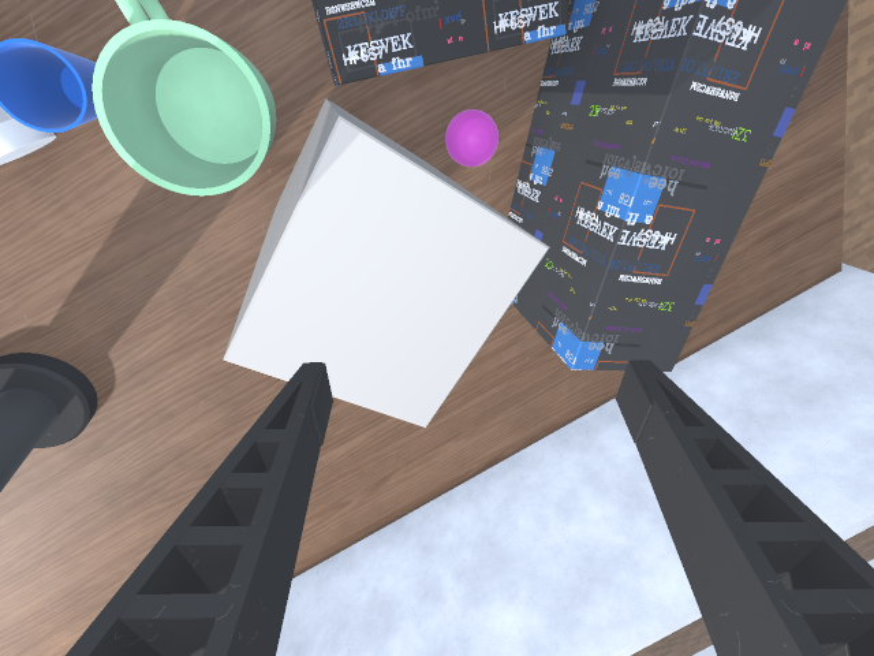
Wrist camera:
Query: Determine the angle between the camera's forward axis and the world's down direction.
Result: roughly 31 deg
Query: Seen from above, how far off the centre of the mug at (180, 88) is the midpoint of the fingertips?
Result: roughly 11.7cm
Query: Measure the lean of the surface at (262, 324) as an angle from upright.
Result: roughly 90 deg
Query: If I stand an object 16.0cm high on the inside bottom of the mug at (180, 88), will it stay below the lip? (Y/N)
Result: N
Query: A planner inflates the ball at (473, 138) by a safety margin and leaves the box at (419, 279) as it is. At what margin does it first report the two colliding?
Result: roughly 1.9cm
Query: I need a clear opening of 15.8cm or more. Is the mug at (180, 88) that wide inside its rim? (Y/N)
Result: N
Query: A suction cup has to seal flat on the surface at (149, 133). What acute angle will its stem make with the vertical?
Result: roughly 88 deg
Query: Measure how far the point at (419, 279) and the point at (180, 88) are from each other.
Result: roughly 27.3cm
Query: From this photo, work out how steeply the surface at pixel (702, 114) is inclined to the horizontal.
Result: roughly 0 deg
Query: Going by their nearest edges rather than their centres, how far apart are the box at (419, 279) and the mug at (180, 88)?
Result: roughly 1.9cm
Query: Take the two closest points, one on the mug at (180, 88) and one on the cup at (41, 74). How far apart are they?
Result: roughly 1.1cm
